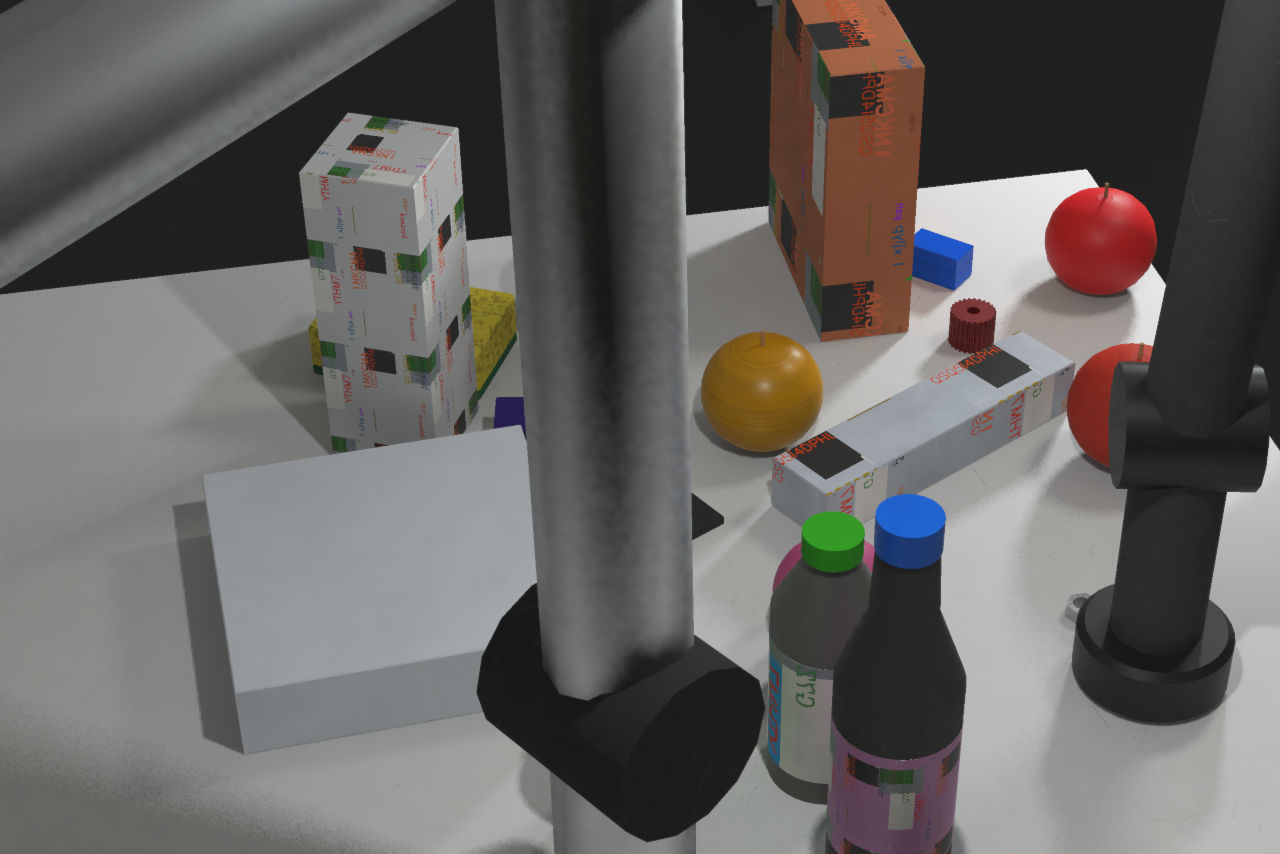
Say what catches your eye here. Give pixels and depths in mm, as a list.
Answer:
- bottle [898, 699]: 1020 mm

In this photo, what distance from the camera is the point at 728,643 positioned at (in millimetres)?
1272

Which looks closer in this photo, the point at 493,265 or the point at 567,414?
the point at 567,414

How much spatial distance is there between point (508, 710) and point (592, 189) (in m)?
0.268

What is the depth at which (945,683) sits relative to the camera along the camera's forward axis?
102.5cm

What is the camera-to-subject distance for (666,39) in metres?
0.762

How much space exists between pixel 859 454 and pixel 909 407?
56 millimetres

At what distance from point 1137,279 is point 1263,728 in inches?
15.78

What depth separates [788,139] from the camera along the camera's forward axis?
152.5cm

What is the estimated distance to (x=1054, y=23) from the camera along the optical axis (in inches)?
152.31

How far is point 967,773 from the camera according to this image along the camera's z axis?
1189 millimetres

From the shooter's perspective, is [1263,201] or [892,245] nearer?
[1263,201]

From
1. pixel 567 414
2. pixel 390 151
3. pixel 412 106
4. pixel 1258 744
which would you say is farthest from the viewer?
pixel 412 106

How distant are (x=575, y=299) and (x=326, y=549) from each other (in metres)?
0.499

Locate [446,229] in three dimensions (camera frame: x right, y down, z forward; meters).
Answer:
(-0.112, -0.114, 1.338)

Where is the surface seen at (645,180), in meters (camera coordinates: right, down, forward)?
(0.002, -0.084, 0.786)

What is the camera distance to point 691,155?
3.538 meters

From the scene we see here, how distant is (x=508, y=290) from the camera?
1559 mm
